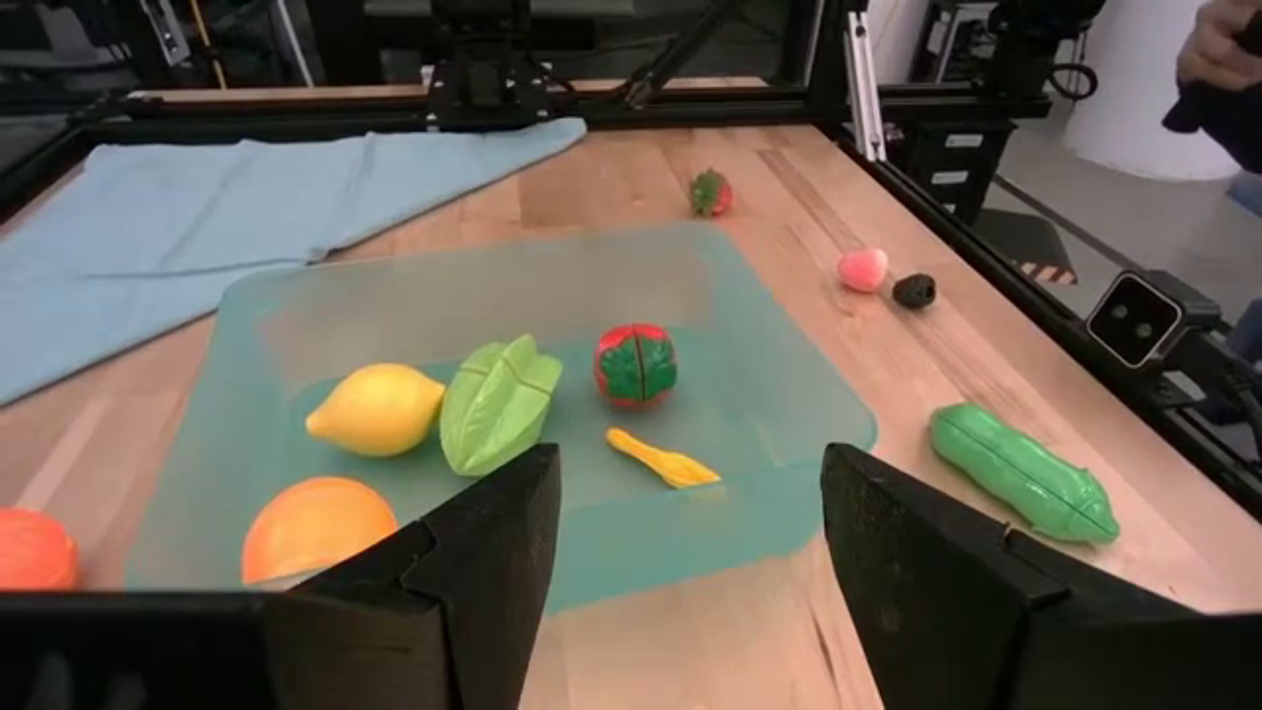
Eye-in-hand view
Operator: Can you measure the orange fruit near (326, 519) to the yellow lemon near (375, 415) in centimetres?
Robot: about 7.5 centimeters
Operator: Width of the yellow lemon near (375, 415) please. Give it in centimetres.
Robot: about 4.6 centimeters
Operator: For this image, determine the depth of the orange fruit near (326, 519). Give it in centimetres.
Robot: about 21.9 centimeters
